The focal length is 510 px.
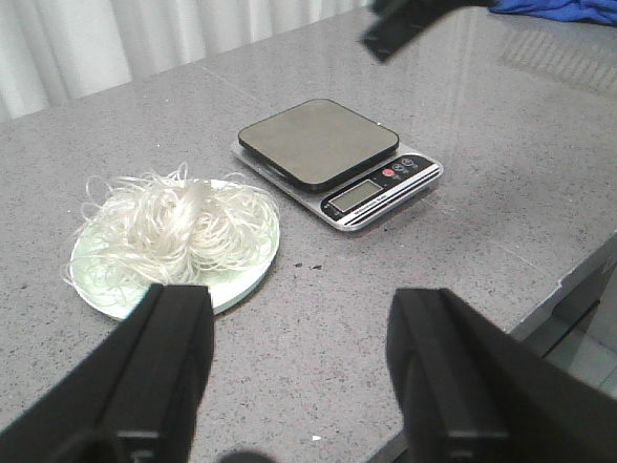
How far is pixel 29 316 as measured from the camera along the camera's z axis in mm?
429

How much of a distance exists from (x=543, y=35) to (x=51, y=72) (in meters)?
0.77

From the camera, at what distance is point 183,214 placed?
0.41 meters

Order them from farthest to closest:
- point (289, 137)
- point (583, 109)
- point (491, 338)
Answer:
point (583, 109) → point (289, 137) → point (491, 338)

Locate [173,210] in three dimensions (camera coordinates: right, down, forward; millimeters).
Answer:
(-107, -17, 407)

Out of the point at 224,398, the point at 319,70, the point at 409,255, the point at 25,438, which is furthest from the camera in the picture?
the point at 319,70

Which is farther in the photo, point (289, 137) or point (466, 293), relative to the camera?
point (289, 137)

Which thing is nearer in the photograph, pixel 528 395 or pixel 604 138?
pixel 528 395

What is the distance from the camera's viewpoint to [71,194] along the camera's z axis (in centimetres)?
55.5

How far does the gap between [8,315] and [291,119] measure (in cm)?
34.0

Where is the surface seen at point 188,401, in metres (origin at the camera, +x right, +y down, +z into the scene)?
(-0.021, 0.029, 0.092)

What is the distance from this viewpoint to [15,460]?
0.210 feet

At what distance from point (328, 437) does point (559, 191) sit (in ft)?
1.14

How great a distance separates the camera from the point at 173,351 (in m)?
0.09

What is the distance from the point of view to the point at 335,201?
0.49 meters

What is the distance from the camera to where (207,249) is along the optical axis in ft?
1.35

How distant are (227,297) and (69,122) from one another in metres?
0.41

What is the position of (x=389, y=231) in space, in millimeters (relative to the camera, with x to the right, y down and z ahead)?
(77, 0, 489)

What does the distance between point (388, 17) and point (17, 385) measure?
14.10 inches

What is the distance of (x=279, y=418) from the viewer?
354 millimetres

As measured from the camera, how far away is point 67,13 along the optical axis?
68.3 centimetres

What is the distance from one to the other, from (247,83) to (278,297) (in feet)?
1.39

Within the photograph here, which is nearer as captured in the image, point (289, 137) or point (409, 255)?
point (409, 255)
